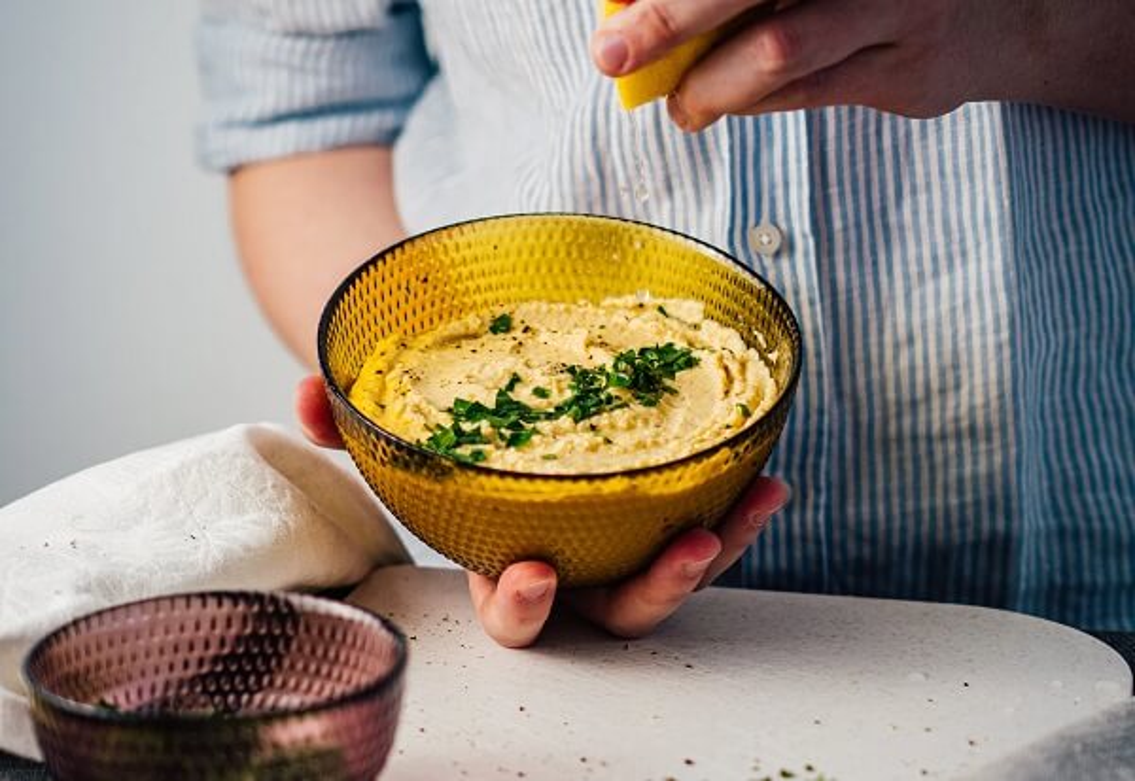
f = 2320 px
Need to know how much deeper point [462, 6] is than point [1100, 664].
199 millimeters.
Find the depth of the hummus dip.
749 millimeters.
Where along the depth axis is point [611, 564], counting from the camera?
724 millimeters.
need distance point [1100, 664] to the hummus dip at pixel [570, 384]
192 millimeters.
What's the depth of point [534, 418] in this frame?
726 millimeters.
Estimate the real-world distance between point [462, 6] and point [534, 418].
276 millimeters.
